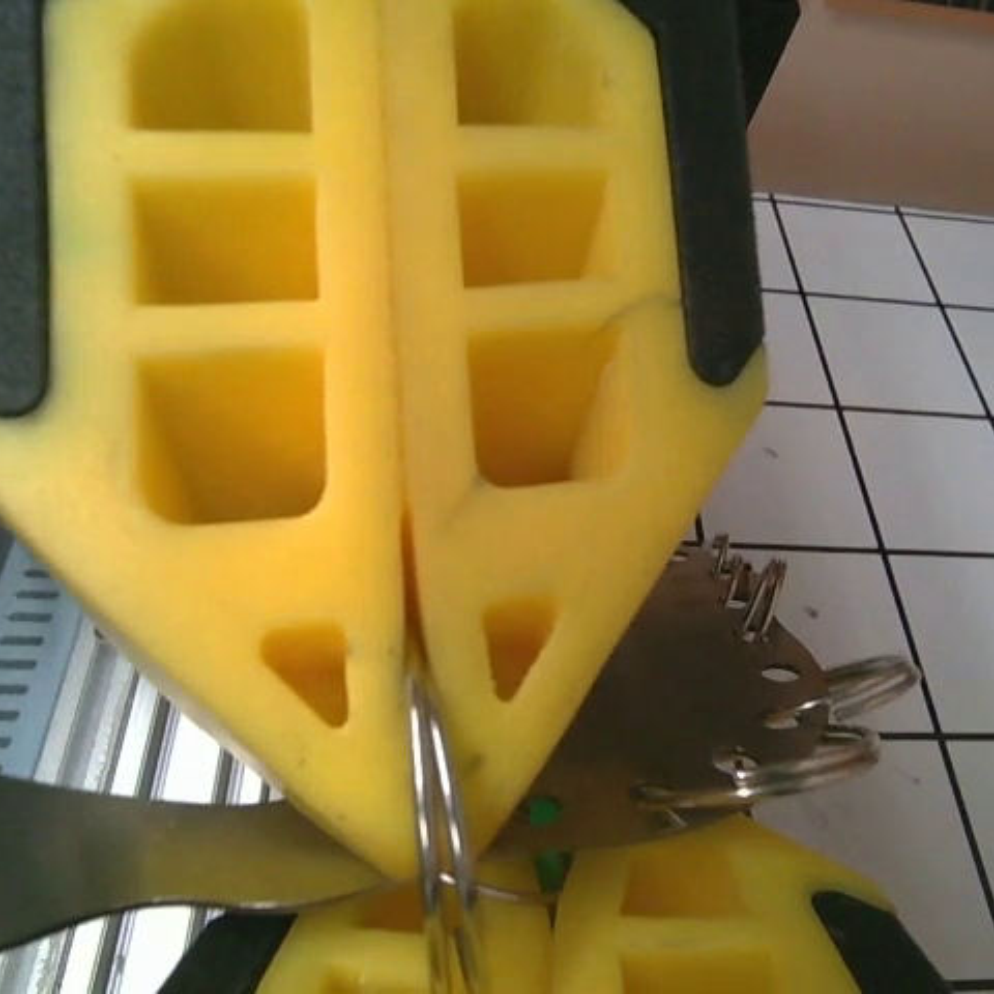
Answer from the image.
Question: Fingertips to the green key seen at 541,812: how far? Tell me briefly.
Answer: The green key seen at 541,812 sits 1.8 cm from the gripper's fingertips.

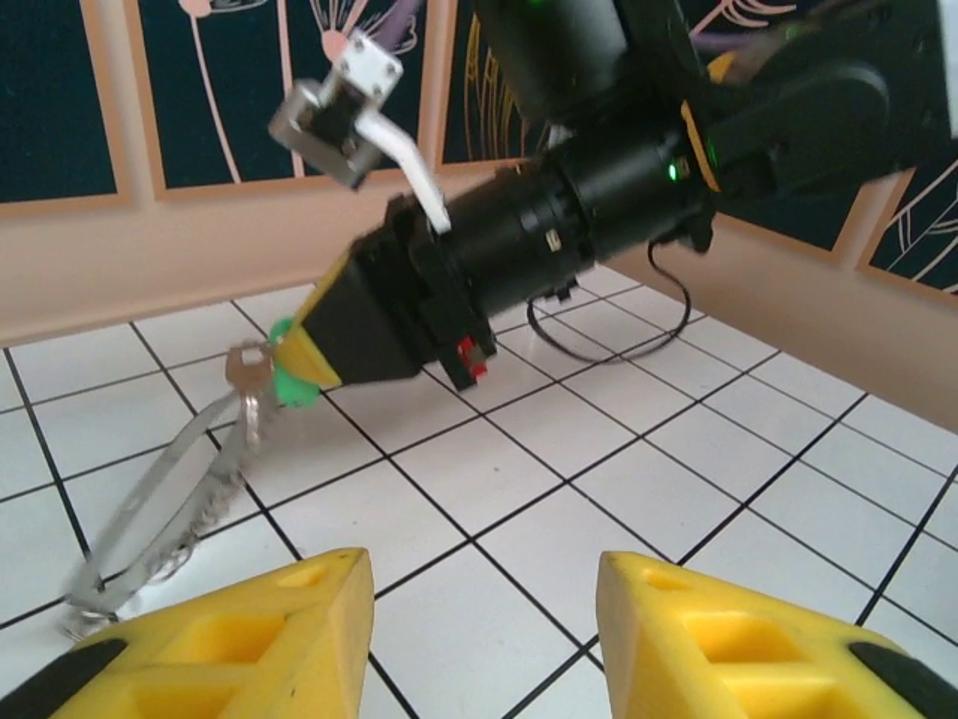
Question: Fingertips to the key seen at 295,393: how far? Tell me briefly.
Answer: The key seen at 295,393 sits 21.5 cm from the gripper's fingertips.

